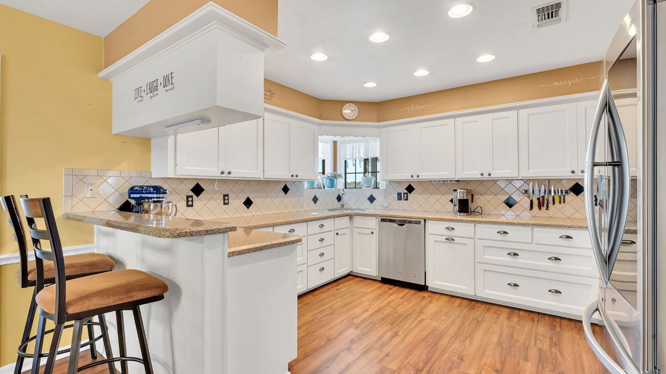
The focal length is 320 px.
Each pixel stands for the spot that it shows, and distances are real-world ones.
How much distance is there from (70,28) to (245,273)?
2.28m

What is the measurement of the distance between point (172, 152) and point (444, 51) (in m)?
2.49

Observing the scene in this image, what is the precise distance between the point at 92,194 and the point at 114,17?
127 cm

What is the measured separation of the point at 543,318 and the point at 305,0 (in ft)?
10.8

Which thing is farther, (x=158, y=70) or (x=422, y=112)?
(x=422, y=112)

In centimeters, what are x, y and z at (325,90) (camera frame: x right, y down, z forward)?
(-9, -120, 396)

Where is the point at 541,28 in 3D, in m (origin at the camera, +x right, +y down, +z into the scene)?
(1.60, -1.21, 2.43)

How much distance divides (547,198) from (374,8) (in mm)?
2765

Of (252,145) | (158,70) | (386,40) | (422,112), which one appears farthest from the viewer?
(422,112)

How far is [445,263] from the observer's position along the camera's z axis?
11.4ft

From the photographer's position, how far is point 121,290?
136 centimetres

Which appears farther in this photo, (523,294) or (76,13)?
(523,294)

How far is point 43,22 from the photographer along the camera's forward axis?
7.21 feet

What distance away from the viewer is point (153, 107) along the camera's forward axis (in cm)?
206

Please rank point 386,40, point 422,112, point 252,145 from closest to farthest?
1. point 386,40
2. point 252,145
3. point 422,112

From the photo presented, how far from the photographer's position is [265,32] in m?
1.81

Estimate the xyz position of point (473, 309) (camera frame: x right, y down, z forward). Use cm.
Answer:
(136, 119, 307)

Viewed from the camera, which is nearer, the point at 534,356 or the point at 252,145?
the point at 534,356

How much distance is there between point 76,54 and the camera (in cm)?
233

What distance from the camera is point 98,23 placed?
89.4 inches

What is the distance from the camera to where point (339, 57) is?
9.73 ft

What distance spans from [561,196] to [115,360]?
13.2 feet

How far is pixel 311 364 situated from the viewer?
83.3 inches
